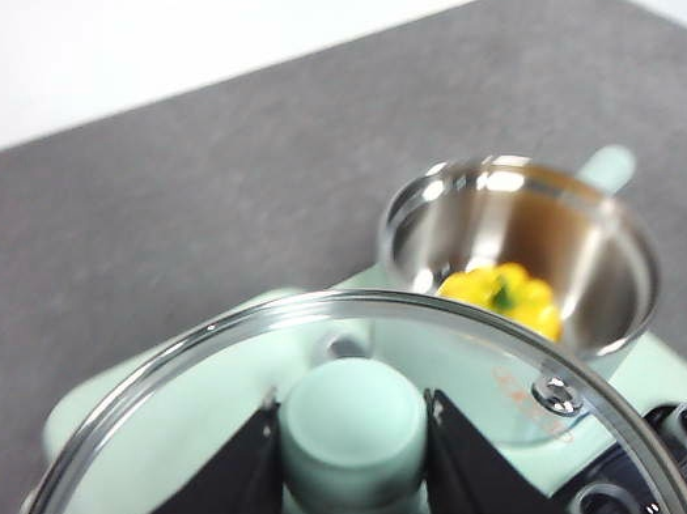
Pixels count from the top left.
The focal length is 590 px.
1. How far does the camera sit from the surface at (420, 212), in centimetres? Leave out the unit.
36.6
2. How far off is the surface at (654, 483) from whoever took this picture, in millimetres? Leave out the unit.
142
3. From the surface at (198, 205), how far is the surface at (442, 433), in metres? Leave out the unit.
0.491
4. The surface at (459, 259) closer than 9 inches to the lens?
No
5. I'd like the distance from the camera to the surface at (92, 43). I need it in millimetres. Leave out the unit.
599
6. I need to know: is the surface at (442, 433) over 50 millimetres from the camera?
Yes
